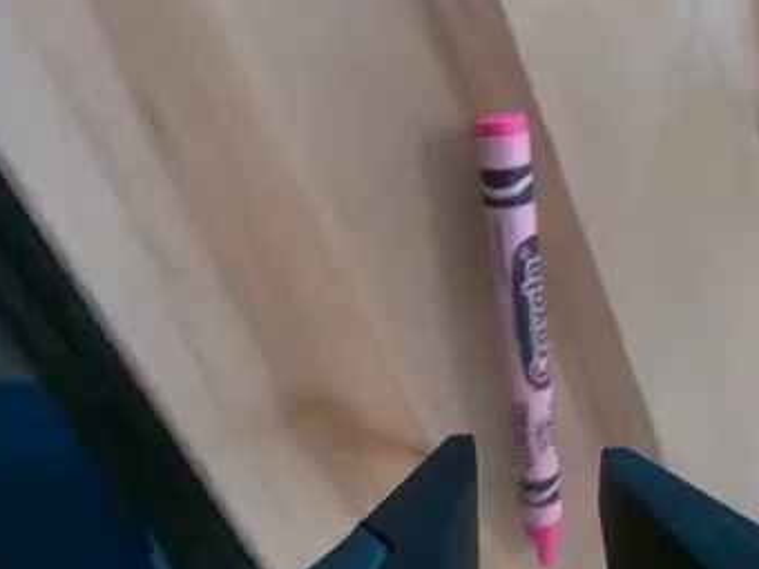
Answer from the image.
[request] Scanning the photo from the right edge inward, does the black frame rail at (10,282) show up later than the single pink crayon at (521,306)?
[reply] yes
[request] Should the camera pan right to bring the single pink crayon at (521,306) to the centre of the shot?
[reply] yes
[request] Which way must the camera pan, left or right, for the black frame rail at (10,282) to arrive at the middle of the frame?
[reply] left
